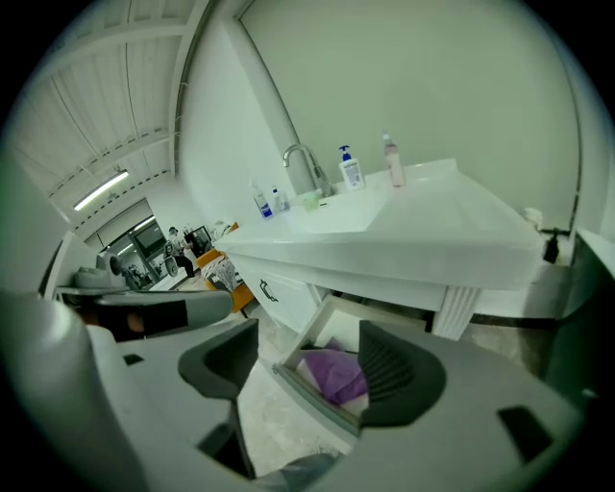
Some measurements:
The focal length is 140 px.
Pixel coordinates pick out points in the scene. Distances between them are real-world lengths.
The distance of pixel 354,177 from pixel 229,216 is about 1.717m.
From where the picture was taken, pixel 361,316 is about 0.338m away.
The actual distance between pixel 385,330 and pixel 224,157 is close to 1.561m.
Pixel 224,157 is at a depth of 1.081m.
The camera depth at pixel 338,162 is 0.741m.
The range from the camera to pixel 320,241 is 0.191m.
Pixel 354,177 sits 0.489m from the camera.
Measured from the camera, pixel 229,216 is 1.712m away.
